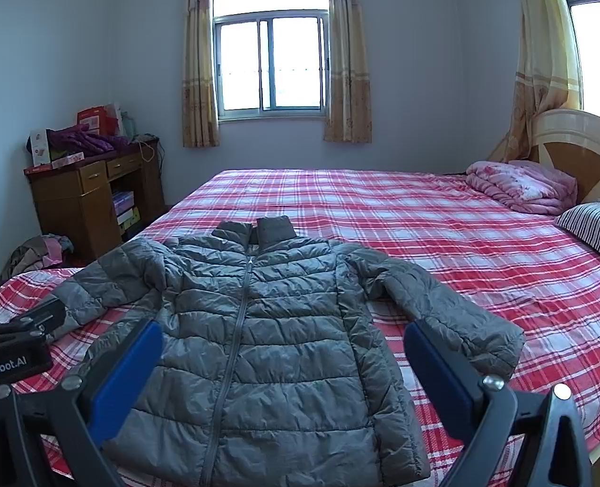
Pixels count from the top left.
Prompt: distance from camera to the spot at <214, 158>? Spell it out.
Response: two hundred fifty-one centimetres

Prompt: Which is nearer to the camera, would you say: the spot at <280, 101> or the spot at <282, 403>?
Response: the spot at <282, 403>

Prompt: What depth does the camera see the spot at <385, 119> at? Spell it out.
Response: two hundred twenty-nine centimetres

